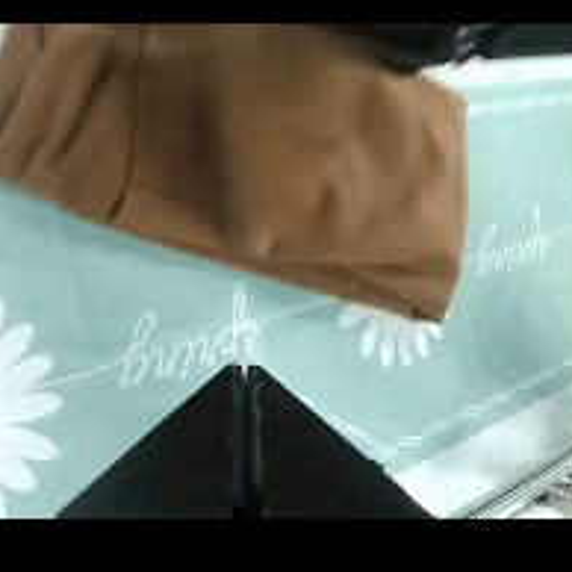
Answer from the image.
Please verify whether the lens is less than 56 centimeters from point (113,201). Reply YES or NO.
YES
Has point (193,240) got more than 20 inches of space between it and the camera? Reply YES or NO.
NO
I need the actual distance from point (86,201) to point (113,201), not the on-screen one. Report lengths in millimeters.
Approximately 14 millimeters
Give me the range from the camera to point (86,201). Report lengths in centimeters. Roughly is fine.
Approximately 37 centimeters
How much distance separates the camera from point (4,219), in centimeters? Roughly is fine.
Approximately 35 centimeters
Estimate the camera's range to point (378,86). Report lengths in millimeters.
Approximately 472 millimeters
